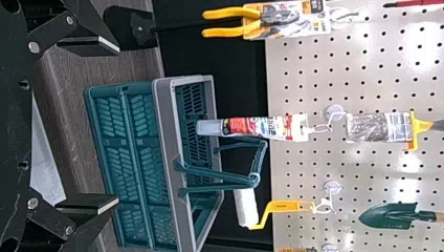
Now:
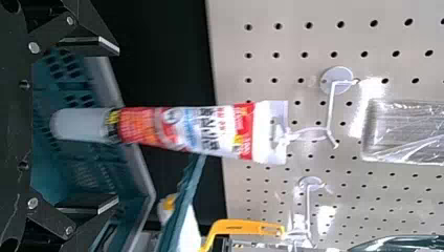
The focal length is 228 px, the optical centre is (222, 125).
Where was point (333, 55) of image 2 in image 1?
[330, 99]
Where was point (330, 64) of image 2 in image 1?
[329, 104]
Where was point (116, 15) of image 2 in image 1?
[218, 85]
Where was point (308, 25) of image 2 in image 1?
[315, 86]
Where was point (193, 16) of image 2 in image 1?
[257, 85]
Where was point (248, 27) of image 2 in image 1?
[286, 87]
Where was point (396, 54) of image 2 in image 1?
[362, 97]
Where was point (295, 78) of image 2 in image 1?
[312, 112]
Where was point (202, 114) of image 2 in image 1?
[268, 119]
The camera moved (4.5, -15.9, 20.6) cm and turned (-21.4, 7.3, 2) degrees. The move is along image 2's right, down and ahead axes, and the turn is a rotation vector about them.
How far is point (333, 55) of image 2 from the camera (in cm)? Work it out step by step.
Match in image 1: (330, 99)
Lens distortion: small
With the camera's turn undone = (330, 99) rotated by (21.4, -7.3, -2) degrees = (304, 5)
Disparity in y = 5 - 55 = -50 px
Pixels from centre = 5 - 125 = -120 px
Depth = (focal length * move down - pixels from centre * move ahead) / disparity = (228 * (-15.9) - (-120) * 20.6) / (-50) = (-3625.2 - (-2472)) / (-50) = -1153.2 / (-50) = 23.1 cm
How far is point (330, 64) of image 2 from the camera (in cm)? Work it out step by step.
Match in image 1: (329, 104)
Lens distortion: small
With the camera's turn undone = (329, 104) rotated by (21.4, -7.3, -2) degrees = (303, 11)
Disparity in y = 11 - 64 = -53 px
Pixels from centre = 11 - 125 = -114 px
Depth = (focal length * move down - pixels from centre * move ahead) / disparity = (228 * (-15.9) - (-114) * 20.6) / (-53) = (-3625.2 - (-2348.4)) / (-53) = -1276.8 / (-53) = 24.1 cm
